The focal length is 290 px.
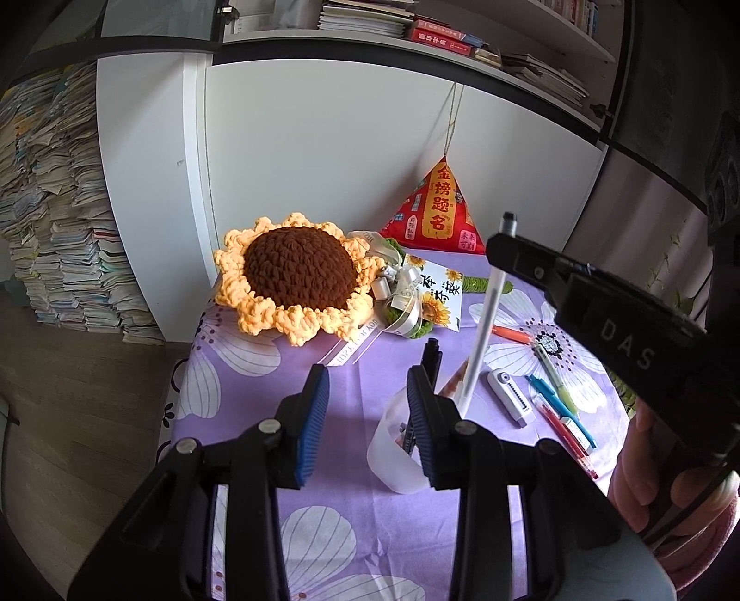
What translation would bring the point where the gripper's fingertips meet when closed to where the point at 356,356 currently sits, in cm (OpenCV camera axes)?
(-1.7, 2.4, 17.6)

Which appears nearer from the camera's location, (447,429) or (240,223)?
(447,429)

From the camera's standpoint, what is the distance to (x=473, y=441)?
6.8cm

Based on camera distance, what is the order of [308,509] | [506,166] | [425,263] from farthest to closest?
[506,166] → [425,263] → [308,509]

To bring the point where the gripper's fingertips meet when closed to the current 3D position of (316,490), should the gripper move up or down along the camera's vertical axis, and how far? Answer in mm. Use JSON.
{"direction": "down", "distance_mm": 124}

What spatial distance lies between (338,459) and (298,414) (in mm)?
171

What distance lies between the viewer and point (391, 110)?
1.552ft

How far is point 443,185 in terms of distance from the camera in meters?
0.516

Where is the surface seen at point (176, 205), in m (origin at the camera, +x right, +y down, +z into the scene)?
(-0.407, -0.201, 0.464)

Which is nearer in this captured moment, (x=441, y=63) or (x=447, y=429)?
(x=447, y=429)

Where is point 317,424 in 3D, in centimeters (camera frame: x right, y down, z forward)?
(-1.9, 4.3, 9.2)

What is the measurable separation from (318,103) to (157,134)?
12.80 inches

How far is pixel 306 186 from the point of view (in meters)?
0.566

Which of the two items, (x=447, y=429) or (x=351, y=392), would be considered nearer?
(x=447, y=429)

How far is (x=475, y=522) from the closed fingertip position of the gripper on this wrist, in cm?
9.1

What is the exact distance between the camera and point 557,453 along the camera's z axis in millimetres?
58

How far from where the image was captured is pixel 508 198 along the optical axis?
0.655 meters

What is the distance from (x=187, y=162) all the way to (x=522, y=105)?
2.448 feet

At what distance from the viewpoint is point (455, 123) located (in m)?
0.504

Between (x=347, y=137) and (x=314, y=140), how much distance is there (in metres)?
0.068

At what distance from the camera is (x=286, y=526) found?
0.548 ft

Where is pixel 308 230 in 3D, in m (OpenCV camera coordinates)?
(-0.074, -0.083, 0.320)

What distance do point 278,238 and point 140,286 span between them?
587mm

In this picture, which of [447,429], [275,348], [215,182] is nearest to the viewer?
[447,429]

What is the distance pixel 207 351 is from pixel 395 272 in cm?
23.8

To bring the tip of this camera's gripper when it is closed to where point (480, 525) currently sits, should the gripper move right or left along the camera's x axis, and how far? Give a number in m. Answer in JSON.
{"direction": "right", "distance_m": 0.023}

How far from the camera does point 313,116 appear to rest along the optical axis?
45.9 centimetres
